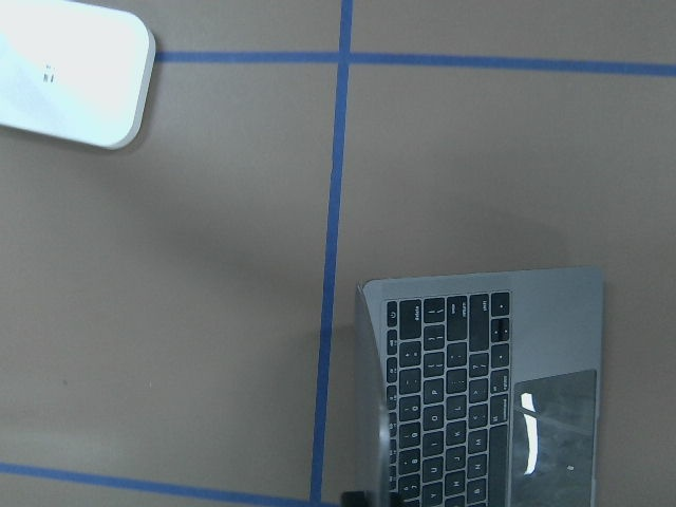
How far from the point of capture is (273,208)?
0.444m

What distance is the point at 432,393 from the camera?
0.364 m

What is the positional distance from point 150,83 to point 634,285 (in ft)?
1.524

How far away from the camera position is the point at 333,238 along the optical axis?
17.16 inches

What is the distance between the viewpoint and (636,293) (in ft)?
1.354

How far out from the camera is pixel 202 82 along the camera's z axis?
45.0 cm

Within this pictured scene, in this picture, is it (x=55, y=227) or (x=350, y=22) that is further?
(x=55, y=227)

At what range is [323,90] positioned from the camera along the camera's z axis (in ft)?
1.438

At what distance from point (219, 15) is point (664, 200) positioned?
0.422 meters

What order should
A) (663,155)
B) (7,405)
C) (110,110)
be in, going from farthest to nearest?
(7,405)
(110,110)
(663,155)

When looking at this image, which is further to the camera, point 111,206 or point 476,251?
point 111,206

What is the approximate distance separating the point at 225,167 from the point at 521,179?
26.2cm

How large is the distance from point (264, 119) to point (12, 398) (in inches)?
14.39

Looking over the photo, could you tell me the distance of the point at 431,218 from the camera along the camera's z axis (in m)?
0.425

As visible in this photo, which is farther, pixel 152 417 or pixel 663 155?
pixel 152 417

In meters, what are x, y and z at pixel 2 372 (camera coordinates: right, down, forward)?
(-0.328, 0.114, 0.477)

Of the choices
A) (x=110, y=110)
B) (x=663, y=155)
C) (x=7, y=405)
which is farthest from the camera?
(x=7, y=405)

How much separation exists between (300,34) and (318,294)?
0.767 feet

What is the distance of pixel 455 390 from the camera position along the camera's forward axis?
0.370 meters

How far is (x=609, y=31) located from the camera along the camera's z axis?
1.356 feet

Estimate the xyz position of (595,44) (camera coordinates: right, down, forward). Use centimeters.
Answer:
(21.8, -17.9, 41.5)

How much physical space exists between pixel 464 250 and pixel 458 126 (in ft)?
0.357

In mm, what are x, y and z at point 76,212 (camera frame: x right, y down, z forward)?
(-248, -41, 466)
